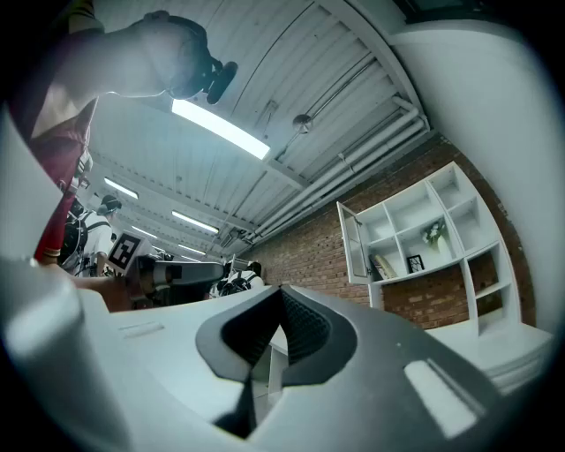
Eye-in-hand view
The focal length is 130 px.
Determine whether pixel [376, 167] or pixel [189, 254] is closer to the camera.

pixel [376, 167]

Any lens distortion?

Yes, strong fisheye distortion

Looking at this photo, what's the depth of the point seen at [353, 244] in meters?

0.94

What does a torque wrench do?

It tightens a fastener to a chosen torque.

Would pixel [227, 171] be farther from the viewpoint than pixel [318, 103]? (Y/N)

Y.

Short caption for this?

Gripper's view of a workspace with shelving

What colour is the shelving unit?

The shelving unit is white.

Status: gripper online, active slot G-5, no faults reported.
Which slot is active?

G-5

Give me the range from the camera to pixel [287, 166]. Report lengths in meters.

1.97

